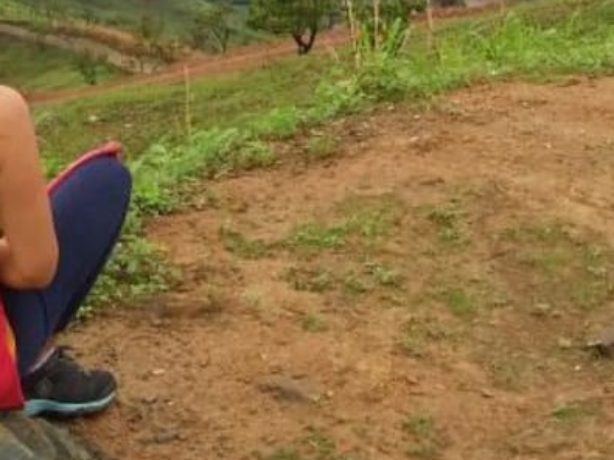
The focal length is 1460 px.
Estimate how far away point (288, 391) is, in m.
4.13
